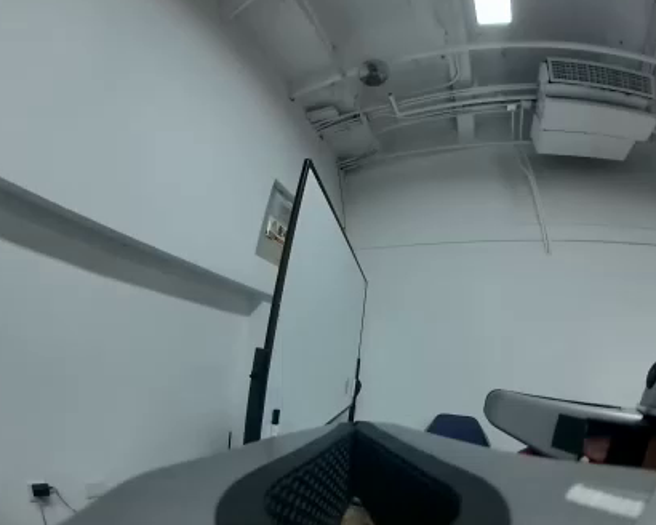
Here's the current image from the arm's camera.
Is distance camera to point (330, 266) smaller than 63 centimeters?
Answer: No
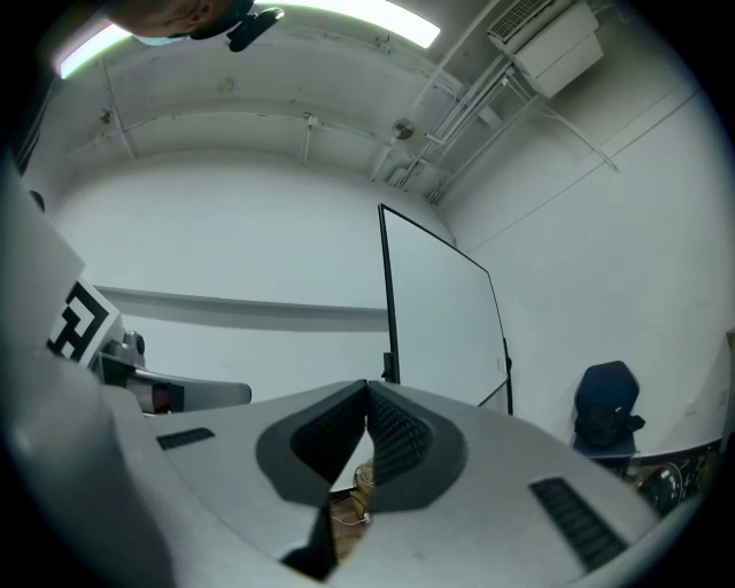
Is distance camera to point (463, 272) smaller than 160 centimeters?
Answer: Yes
